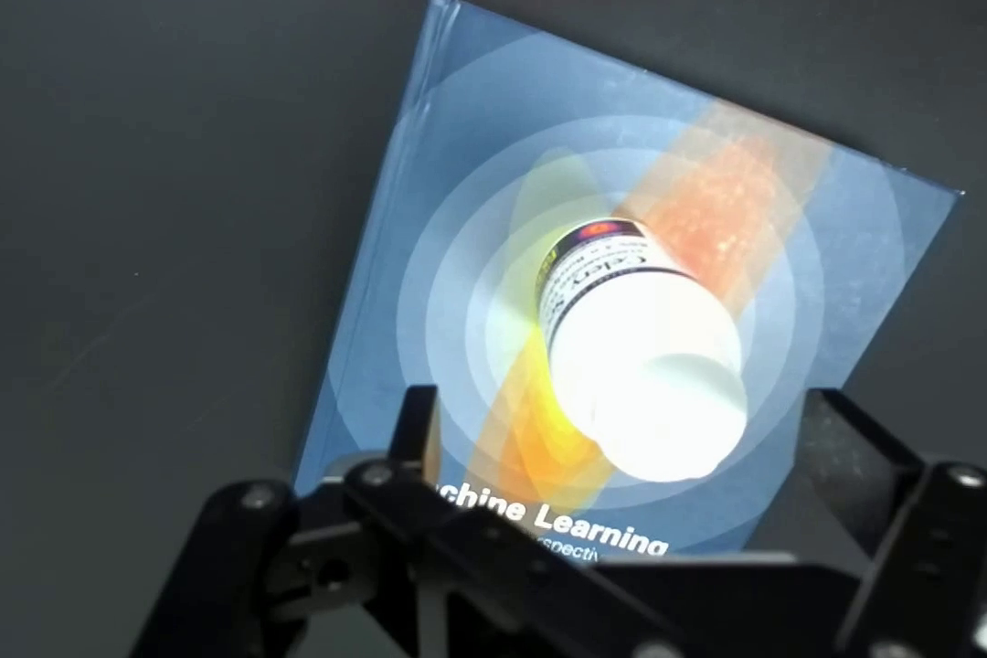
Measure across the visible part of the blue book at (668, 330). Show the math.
True size ≈ 20.7 cm
Endpoints: (362, 242), (845, 382)
Size in the image = √((845 - 362)² + (382 - 242)²) = 503 px
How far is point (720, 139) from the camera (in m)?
0.24
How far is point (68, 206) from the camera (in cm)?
28.9
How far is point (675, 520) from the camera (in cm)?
31.0
